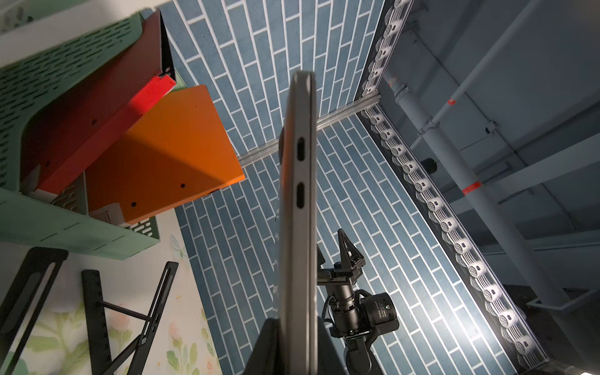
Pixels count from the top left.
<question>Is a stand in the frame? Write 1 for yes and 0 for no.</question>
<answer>1</answer>
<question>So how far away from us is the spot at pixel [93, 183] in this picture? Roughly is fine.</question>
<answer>37 cm</answer>
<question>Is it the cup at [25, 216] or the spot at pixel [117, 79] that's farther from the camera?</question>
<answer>I can't see the cup here.</answer>
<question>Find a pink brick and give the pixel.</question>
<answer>There isn't a pink brick in this view.</answer>
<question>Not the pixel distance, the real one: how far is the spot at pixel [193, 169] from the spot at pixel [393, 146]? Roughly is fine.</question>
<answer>75 cm</answer>
